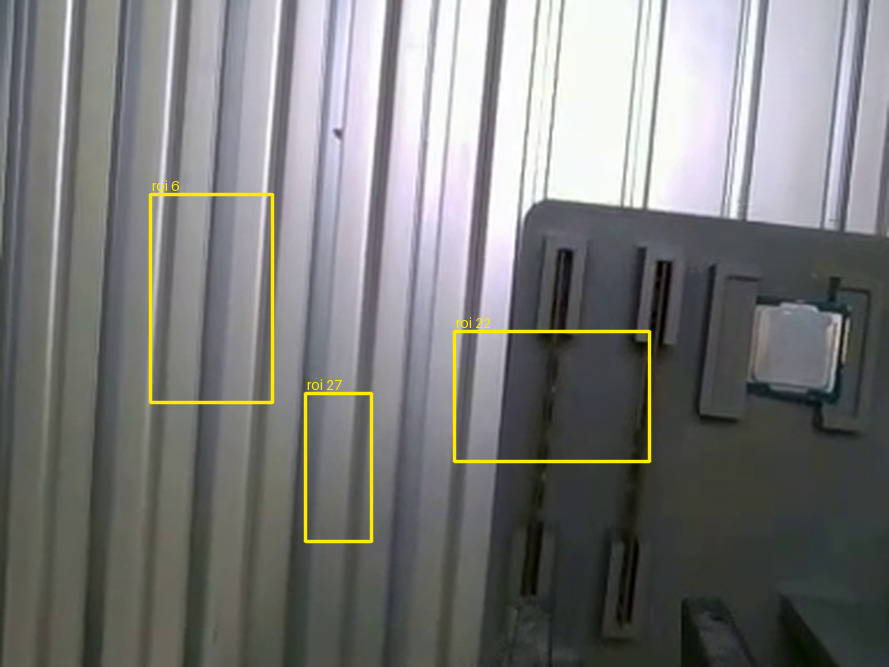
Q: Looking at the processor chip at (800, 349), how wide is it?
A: about 3.3 centimetres
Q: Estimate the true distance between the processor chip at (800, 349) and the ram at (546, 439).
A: about 10.1 centimetres
